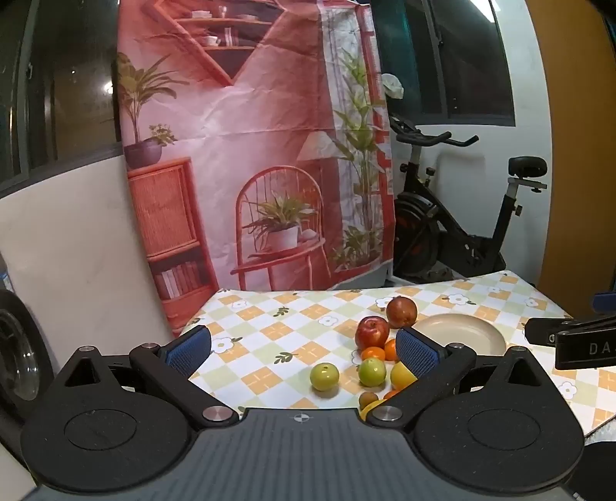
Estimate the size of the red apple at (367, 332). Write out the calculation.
Actual span ≈ 6.1 cm
Endpoints: (355, 334), (389, 330)
Span in the image = √((389 − 355)² + (334 − 330)²) = 34 px
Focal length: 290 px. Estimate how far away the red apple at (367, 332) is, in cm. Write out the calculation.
Distance from the camera = focal length × actual span / span in the image = 290 × 6.1 / 34 = 52.0 cm
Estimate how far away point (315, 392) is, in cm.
42.9
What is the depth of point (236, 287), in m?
1.068
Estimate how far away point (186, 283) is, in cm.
93.4
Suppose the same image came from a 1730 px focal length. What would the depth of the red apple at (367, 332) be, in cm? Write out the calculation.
Distance from the camera = focal length × actual span / span in the image = 1730 × 6.1 / 34 = 310.4 cm
